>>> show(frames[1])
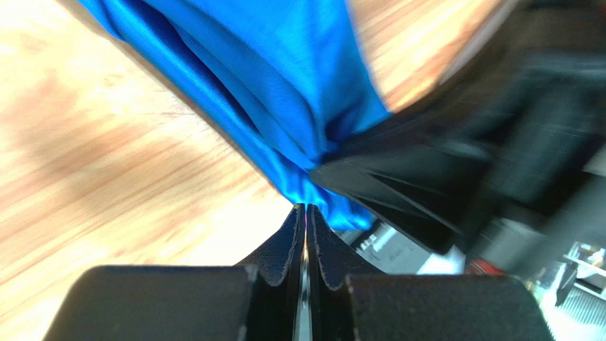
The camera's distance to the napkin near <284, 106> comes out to 0.129 metres.
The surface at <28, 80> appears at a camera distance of 0.089 metres.
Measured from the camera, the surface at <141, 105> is 0.111 metres away.
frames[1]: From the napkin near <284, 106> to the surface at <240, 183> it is 0.046 metres.
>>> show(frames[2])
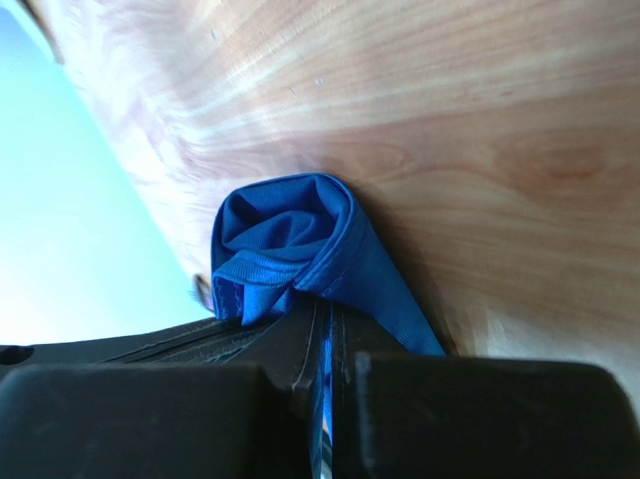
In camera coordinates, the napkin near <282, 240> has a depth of 0.132 metres.
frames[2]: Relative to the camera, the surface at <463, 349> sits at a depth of 0.120 metres.
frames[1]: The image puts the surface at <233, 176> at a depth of 0.147 metres.
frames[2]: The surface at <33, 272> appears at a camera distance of 0.635 metres.
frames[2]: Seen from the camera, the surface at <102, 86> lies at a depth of 0.383 metres.
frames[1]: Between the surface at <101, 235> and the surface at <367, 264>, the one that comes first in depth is the surface at <367, 264>.
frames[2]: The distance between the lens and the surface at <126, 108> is 0.342 metres.
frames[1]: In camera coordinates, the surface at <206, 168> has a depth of 0.136 metres.
